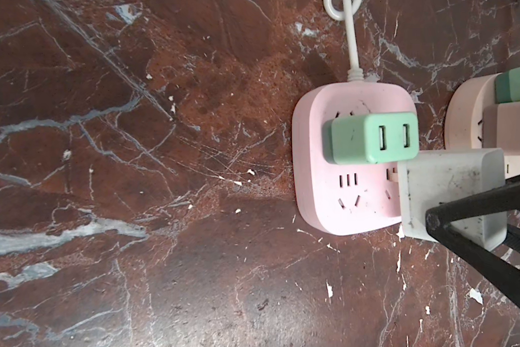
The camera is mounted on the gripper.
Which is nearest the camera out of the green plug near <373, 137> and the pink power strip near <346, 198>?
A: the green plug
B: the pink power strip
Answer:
A: the green plug
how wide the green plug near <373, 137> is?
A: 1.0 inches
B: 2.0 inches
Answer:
A: 1.0 inches
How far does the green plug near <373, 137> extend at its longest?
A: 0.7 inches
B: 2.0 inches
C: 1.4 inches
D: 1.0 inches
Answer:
B: 2.0 inches
